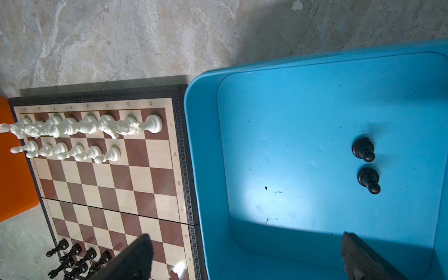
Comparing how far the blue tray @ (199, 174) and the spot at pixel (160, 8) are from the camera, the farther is the spot at pixel (160, 8).
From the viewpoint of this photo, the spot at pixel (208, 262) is 17.1 centimeters away.
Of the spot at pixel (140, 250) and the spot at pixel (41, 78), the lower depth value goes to the spot at pixel (140, 250).
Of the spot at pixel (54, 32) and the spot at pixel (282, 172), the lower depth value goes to the spot at pixel (282, 172).
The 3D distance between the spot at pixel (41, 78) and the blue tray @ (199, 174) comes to 28.9 centimeters.
